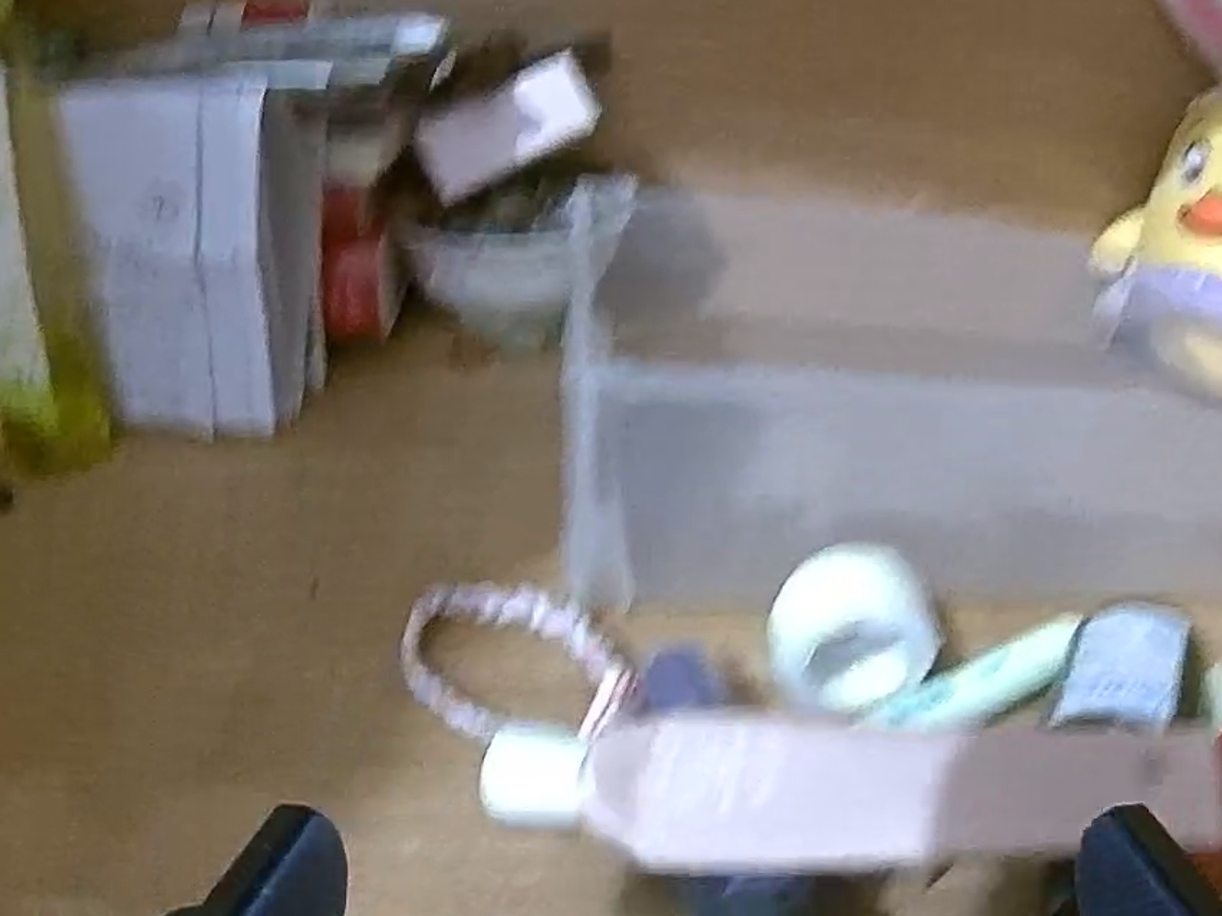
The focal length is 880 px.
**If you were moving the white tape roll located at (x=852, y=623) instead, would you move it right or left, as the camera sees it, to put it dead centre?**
Left

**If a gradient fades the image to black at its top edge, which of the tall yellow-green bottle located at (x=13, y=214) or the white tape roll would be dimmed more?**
The tall yellow-green bottle

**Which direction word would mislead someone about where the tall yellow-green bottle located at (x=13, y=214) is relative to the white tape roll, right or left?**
Right

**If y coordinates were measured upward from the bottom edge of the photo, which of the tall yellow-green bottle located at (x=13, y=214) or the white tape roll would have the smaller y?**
The white tape roll

